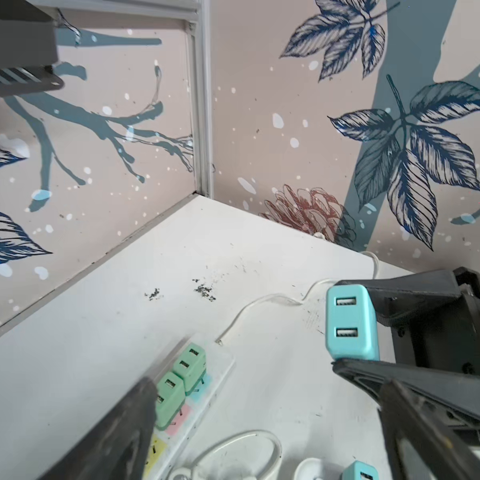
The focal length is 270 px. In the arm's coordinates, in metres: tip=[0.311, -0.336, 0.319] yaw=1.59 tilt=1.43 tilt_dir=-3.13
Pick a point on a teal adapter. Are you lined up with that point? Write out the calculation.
Teal adapter: pixel (350, 312)
Spot straight below the gripper: below the picture
Error right in the picture ≈ 0.053 m
Error up in the picture ≈ 0.058 m
Picture right, in the arm's axes = (cos(yaw), sin(yaw)) = (cos(1.59), sin(1.59)) = (-0.019, 1.000)
Picture up, in the arm's axes = (-sin(yaw), cos(yaw)) = (-1.000, -0.019)
Move = error right · picture right + error up · picture up = 0.053 · (-0.019, 1.000) + 0.058 · (-1.000, -0.019) = (-0.059, 0.052) m
New position = tip + move = (0.311, -0.336) + (-0.059, 0.052) = (0.252, -0.284) m
Distance to move = √((-0.059)² + 0.052²) = 0.079 m
Lined up (within 0.02 m)? 0.079 ≥ 0.02, so no
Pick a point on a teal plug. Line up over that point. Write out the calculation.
Teal plug: pixel (171, 395)
Spot straight below the gripper: below the picture
Error right in the picture ≈ -0.088 m
Error up in the picture ≈ 0.107 m
Picture right, in the arm's axes = (cos(yaw), sin(yaw)) = (cos(1.59), sin(1.59)) = (-0.019, 1.000)
Picture up, in the arm's axes = (-sin(yaw), cos(yaw)) = (-1.000, -0.019)
Move = error right · picture right + error up · picture up = -0.088 · (-0.019, 1.000) + 0.107 · (-1.000, -0.019) = (-0.105, -0.090) m
New position = tip + move = (0.311, -0.336) + (-0.105, -0.090) = (0.206, -0.426) m
Distance to move = √((-0.105)² + (-0.090)²) = 0.138 m
Lined up before the move (within 0.02 m)? 0.138 ≥ 0.02, so no
